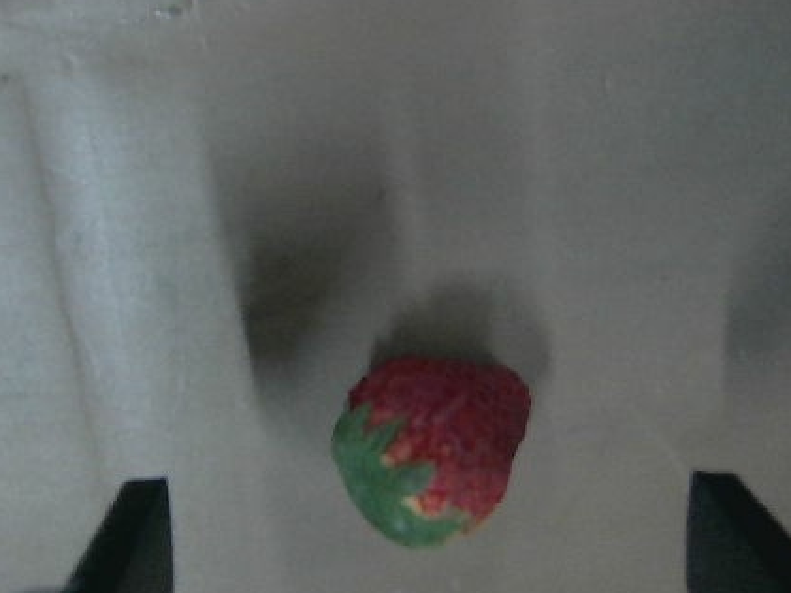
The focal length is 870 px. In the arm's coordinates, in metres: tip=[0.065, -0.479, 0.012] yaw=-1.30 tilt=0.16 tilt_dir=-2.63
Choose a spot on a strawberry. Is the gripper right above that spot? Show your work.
Strawberry: at (428, 430)
Where the gripper would land: (425, 501)
Offset right in the image ≈ -0.001 m
Offset up in the image ≈ 0.020 m
Image right, in the arm's axes = (cos(yaw), sin(yaw)) = (cos(-1.30), sin(-1.30)) = (0.267, -0.964)
Image up, in the arm's axes = (-sin(yaw), cos(yaw)) = (0.964, 0.267)
Move = offset right · image right + offset up · image up = -0.001 · (0.267, -0.964) + 0.020 · (0.964, 0.267) = (0.019, 0.006) m
Goal = tip + move = (0.065, -0.479) + (0.019, 0.006) = (0.084, -0.473) m
Distance to move = √(0.019² + 0.006²) = 0.01992 m
Lined up (within 0.02 m)? 0.01992 < 0.02, so yes
